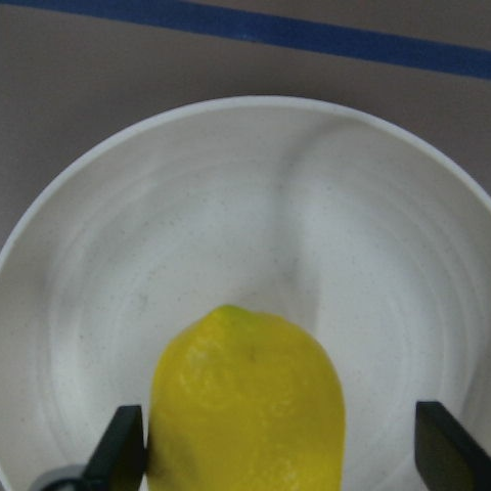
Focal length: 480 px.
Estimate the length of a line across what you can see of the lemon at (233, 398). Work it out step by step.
True span ≈ 5.6 cm
Endpoints: (151, 398), (342, 398)
Apparent span = 342 - 151 = 191 px
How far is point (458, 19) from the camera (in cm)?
16.5
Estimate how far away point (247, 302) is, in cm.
18.1
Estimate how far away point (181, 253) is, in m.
0.178
